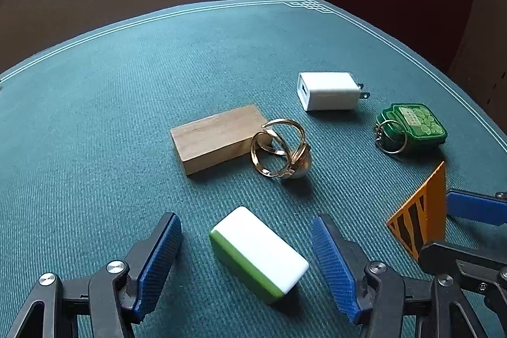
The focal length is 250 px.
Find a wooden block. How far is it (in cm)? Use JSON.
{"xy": [214, 137], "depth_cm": 14.6}
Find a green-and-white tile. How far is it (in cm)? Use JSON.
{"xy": [259, 260], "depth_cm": 8.7}
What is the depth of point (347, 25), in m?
0.333
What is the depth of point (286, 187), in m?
0.142
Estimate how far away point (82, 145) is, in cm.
15.5
